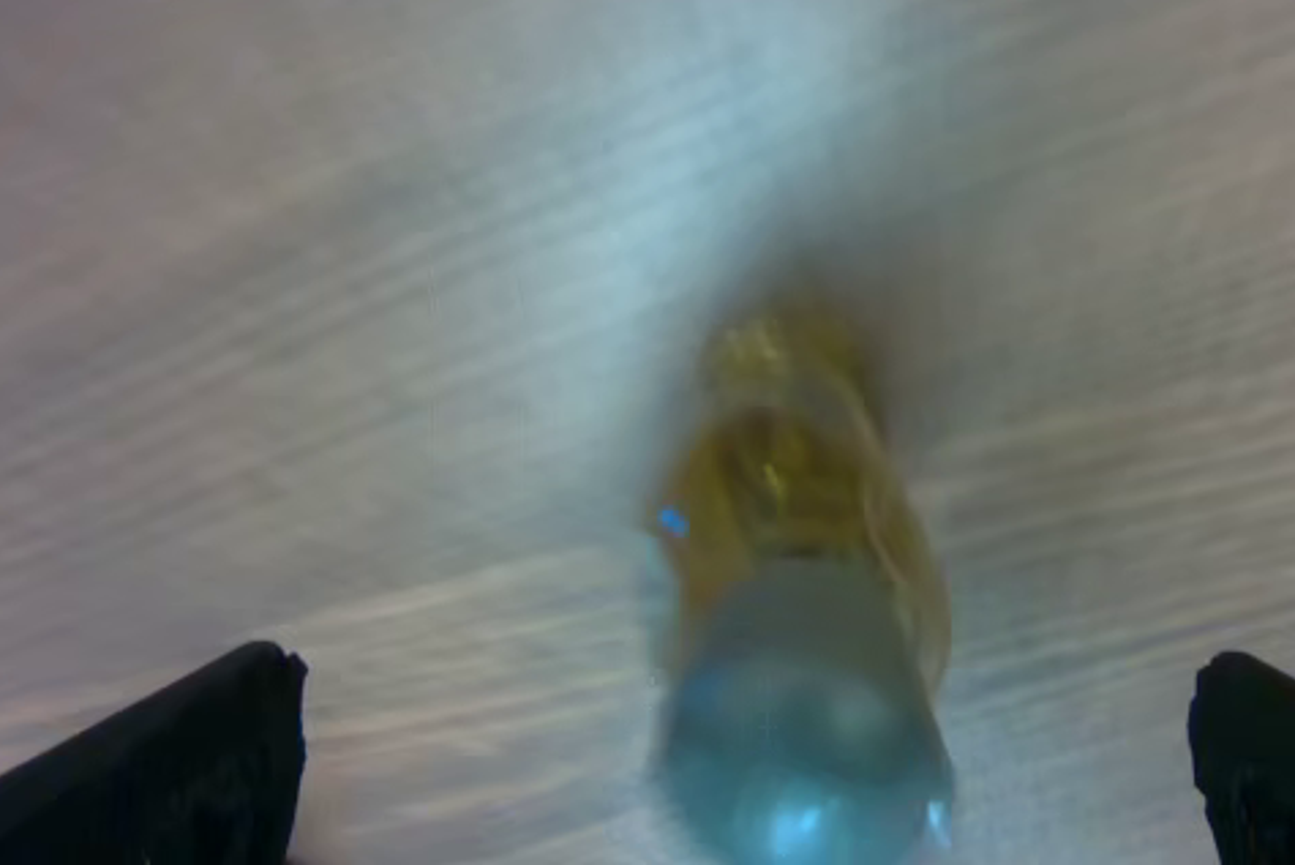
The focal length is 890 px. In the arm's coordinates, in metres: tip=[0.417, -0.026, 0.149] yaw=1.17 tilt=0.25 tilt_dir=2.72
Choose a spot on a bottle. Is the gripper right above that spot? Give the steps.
Bottle: at (805, 770)
Spot straight below the gripper: (767, 695)
Offset right in the image ≈ 0.004 m
Offset up in the image ≈ 0.000 m
Image right, in the arm's axes = (cos(yaw), sin(yaw)) = (cos(1.17), sin(1.17)) = (0.390, 0.921)
Image up, in the arm's axes = (-sin(yaw), cos(yaw)) = (-0.921, 0.390)
Move = offset right · image right + offset up · image up = 0.004 · (0.390, 0.921) + 0.000 · (-0.921, 0.390) = (0.002, 0.004) m
Target = tip + move = (0.417, -0.026) + (0.002, 0.004) = (0.419, -0.022) m
Length of the move = √(0.002² + 0.004²) = 0.004 m
Lined up (within 0.02 m)? 0.004 < 0.02, so yes
